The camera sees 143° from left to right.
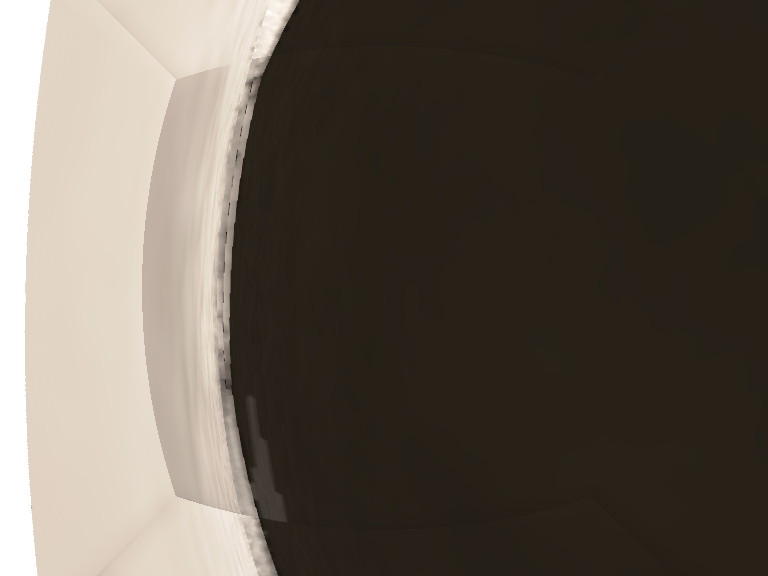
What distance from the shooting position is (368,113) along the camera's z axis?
0.197 m

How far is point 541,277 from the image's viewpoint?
0.089 meters

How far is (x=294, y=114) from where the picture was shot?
1.400 feet

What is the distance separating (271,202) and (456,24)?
0.482m

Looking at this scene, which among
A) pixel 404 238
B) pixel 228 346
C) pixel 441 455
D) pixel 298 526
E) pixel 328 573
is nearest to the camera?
pixel 441 455

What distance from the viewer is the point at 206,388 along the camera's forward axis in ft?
0.618

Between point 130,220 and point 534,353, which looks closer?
point 130,220

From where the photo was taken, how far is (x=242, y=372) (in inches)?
42.73

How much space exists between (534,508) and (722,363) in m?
0.077

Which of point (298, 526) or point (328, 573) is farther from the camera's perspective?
point (298, 526)

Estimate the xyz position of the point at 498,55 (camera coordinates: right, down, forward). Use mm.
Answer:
(48, -97, 97)

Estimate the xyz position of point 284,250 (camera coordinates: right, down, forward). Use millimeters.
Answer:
(-135, -51, 402)

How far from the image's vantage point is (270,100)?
2.616ft

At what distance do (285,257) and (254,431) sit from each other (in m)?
0.706

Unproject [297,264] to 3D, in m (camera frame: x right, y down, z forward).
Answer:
(-0.098, -0.027, 0.338)

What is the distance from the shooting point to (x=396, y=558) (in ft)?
0.493

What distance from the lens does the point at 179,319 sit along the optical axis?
0.073m

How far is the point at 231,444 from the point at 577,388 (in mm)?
2316

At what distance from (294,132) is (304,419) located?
1.294ft

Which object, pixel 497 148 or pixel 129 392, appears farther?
pixel 497 148

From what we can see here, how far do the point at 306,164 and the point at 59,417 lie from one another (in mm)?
361

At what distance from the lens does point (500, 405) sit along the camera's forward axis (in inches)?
3.94

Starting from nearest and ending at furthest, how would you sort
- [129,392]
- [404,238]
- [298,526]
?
1. [129,392]
2. [404,238]
3. [298,526]
